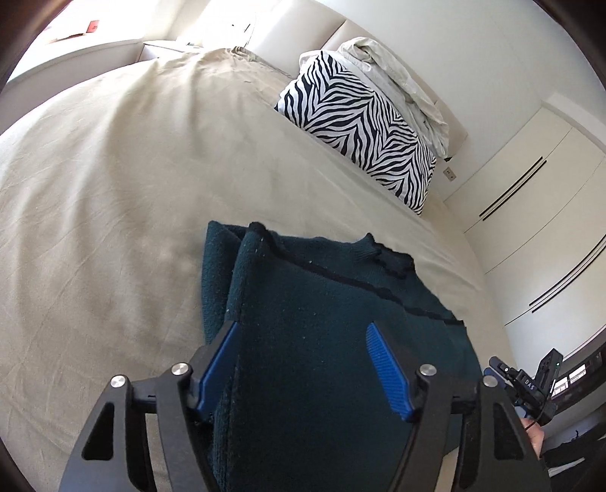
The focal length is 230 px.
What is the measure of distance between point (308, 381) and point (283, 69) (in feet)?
5.115

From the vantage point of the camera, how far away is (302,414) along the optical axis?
0.135 meters

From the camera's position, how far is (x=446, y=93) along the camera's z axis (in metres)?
1.218

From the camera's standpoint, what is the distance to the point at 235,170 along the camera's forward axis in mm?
255

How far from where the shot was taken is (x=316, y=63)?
1.584 feet

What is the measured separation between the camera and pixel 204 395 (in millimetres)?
63

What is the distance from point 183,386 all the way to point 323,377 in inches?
4.71

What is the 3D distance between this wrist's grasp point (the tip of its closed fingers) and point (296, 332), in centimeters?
4.3

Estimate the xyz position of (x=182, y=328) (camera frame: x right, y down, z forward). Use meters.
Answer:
(-0.076, 0.043, 0.130)

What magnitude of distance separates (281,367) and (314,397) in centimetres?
3.5

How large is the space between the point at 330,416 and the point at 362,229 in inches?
10.88

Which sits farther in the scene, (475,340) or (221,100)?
(475,340)

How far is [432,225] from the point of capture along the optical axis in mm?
733

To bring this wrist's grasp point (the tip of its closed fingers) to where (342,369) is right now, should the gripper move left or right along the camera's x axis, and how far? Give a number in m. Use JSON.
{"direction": "right", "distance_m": 0.032}

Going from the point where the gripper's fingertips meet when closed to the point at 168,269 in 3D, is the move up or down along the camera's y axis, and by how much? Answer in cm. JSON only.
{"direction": "up", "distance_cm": 2.9}

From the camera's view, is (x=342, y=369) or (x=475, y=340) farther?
(x=475, y=340)

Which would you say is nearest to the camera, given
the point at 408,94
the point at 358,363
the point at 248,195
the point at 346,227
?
the point at 358,363

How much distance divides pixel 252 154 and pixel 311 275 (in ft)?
0.651

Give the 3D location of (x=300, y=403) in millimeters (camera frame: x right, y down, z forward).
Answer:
(-2, 98, 139)

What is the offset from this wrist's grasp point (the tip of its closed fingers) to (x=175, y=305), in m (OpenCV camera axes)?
(-0.083, -0.006, 0.004)

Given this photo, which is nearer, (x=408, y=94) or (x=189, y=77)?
(x=189, y=77)

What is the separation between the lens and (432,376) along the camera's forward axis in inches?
2.61

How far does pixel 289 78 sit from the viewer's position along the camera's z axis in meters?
1.061

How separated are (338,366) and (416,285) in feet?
0.777

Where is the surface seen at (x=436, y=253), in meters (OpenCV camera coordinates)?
(0.366, -0.021, 0.562)

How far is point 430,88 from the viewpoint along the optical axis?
1175mm

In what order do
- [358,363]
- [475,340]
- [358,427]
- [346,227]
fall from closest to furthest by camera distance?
1. [358,427]
2. [358,363]
3. [346,227]
4. [475,340]
